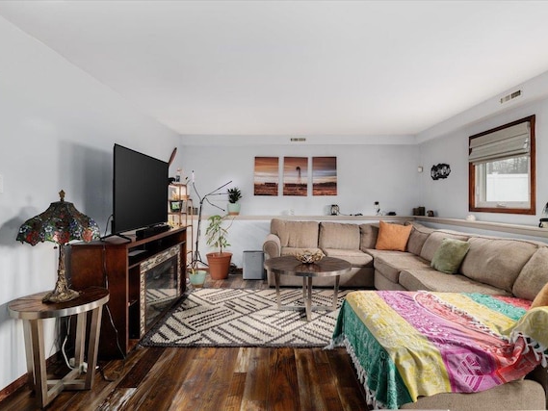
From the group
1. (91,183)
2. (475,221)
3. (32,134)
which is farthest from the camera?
(475,221)

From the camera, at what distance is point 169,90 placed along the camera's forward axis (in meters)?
3.15

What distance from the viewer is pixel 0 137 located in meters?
1.87

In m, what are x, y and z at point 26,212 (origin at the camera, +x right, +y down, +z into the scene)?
(-1.66, 0.05, 2.07)

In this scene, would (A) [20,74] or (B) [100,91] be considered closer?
(A) [20,74]

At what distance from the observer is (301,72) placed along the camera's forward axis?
266 centimetres

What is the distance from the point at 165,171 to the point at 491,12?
3.21 m

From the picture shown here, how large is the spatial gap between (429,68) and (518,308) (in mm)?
1994

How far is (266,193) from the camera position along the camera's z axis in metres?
5.34

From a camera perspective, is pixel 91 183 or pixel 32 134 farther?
pixel 91 183

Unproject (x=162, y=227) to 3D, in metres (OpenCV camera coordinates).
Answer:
(-1.20, 0.24, 3.29)

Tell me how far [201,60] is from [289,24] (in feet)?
2.81

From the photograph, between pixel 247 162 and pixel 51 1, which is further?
pixel 247 162

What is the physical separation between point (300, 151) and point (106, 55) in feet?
11.4

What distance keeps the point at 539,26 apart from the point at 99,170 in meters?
3.61

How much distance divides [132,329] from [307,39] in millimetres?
2695

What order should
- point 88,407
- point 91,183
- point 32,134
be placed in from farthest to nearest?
point 91,183, point 32,134, point 88,407

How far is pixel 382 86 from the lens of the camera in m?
2.96

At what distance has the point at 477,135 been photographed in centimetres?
381

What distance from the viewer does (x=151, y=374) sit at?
2.13 m

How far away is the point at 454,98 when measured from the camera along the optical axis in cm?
331

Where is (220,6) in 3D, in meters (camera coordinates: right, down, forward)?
(-0.31, -1.15, 1.76)

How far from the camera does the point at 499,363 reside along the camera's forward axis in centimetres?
143
